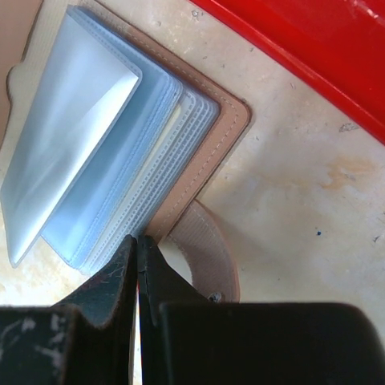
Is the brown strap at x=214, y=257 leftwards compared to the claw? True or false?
False

